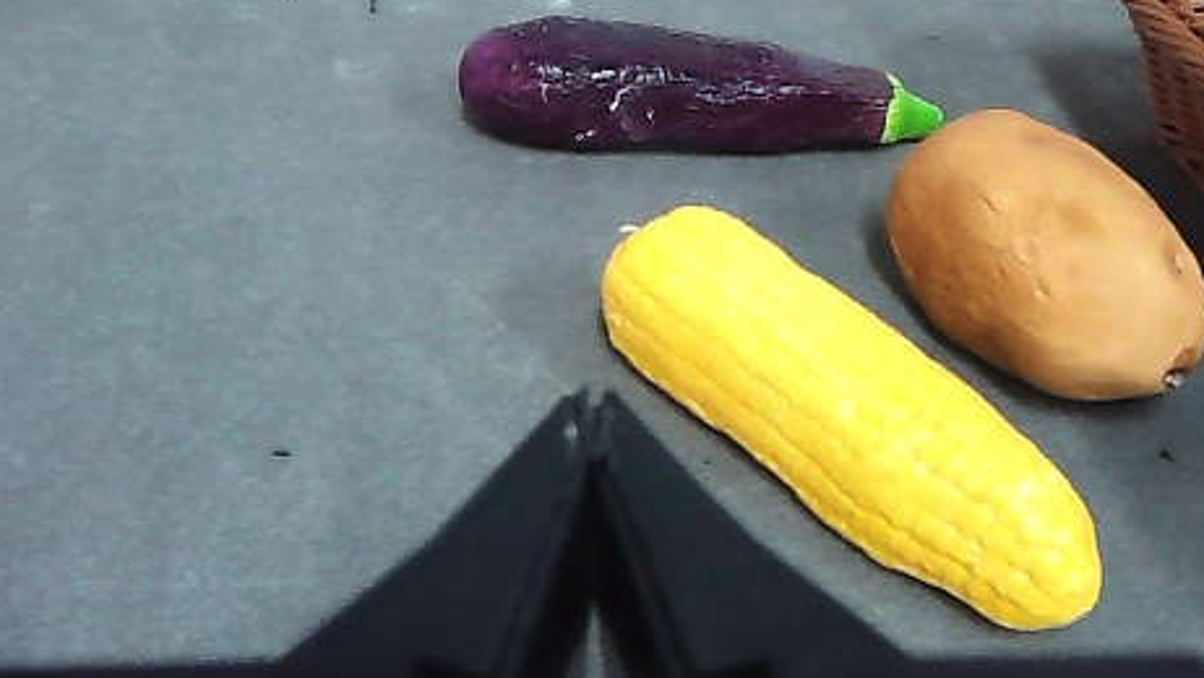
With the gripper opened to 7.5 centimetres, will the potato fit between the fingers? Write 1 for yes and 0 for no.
1
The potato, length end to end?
around 8.7 centimetres
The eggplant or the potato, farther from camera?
the eggplant
